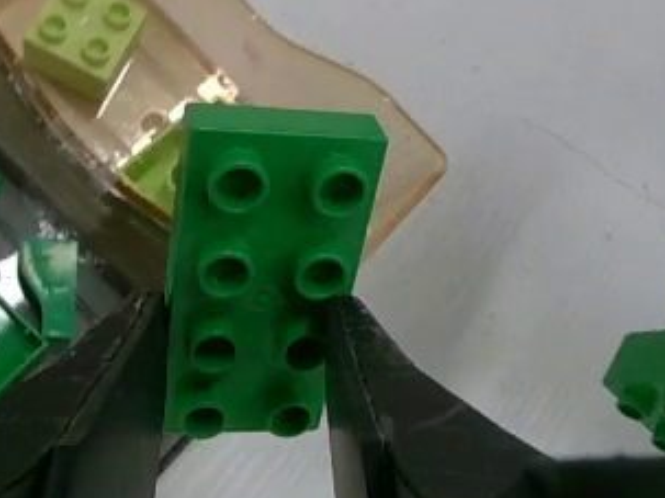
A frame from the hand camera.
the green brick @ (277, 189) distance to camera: 13.2 cm
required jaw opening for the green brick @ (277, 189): 2.9 cm
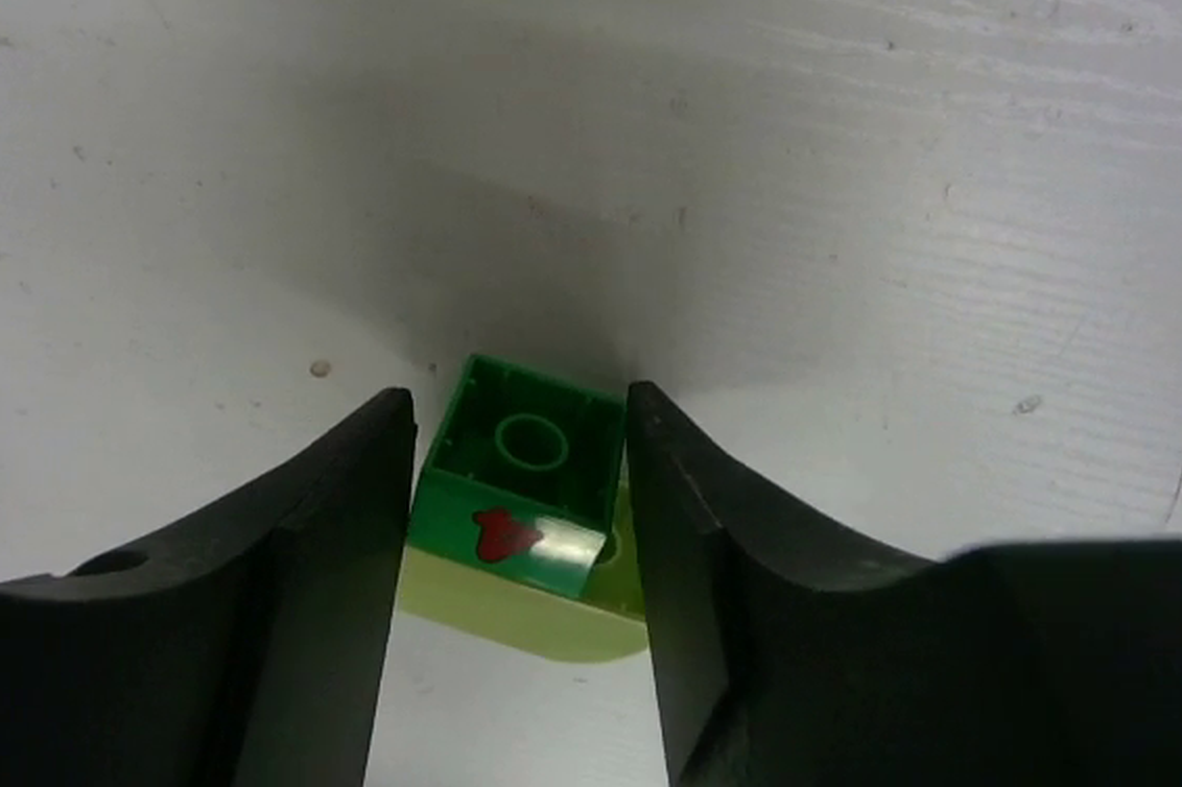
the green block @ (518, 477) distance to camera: 14.0 cm
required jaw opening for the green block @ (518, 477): 3.2 cm
